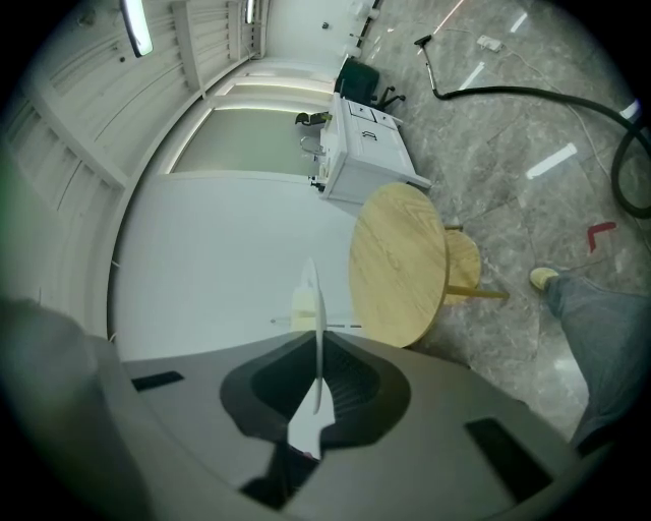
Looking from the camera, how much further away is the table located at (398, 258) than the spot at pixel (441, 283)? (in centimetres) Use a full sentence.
Behind the spot at pixel (441, 283), at a greater camera distance, sits the table located at (398, 258), by 14.3 cm.
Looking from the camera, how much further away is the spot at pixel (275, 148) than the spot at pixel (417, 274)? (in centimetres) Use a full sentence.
Behind the spot at pixel (417, 274), at a greater camera distance, sits the spot at pixel (275, 148), by 99.4 cm.
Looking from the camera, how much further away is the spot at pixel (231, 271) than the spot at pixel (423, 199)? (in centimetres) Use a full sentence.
Behind the spot at pixel (423, 199), at a greater camera distance, sits the spot at pixel (231, 271), by 60.9 cm.
